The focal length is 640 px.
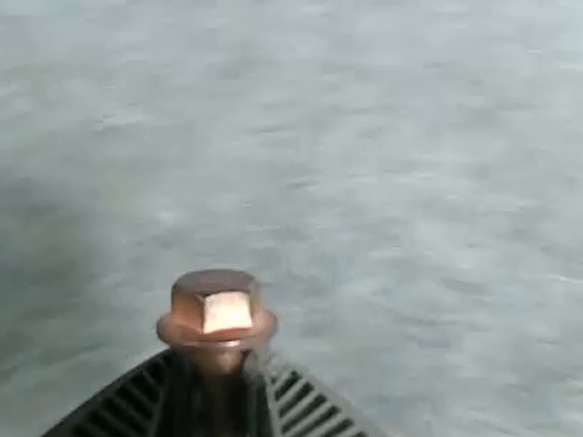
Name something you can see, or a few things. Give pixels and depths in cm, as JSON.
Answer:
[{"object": "copper hex bolt", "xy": [215, 313], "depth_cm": 11.7}]

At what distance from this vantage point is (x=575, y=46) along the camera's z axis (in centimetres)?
32.8

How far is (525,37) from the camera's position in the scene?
323 mm

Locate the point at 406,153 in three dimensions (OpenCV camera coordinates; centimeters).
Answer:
(4.7, -2.7, 27.3)

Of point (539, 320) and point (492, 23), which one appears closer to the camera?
point (539, 320)

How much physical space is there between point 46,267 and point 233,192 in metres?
0.074

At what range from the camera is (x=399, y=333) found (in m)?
0.233

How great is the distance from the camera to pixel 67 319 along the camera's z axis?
0.207 m

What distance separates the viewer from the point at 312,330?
0.226 meters

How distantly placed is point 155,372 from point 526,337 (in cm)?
16.8

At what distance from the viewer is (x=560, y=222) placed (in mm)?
274

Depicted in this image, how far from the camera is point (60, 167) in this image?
234 millimetres

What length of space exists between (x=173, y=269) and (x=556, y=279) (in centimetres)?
14.9

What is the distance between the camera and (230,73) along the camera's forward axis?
0.894ft

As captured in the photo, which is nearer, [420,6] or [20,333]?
[20,333]

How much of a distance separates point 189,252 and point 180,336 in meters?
0.112

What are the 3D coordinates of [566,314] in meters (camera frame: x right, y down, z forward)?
(0.104, 0.037, 0.253)
